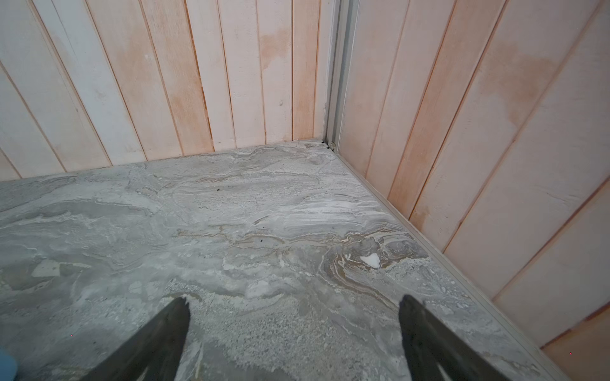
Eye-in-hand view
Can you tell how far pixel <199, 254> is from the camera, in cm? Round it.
25 cm.
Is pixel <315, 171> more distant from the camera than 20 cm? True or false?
True.
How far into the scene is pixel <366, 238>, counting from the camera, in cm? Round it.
27 cm.
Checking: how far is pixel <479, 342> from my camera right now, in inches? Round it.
7 in.
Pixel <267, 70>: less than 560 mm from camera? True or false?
True.
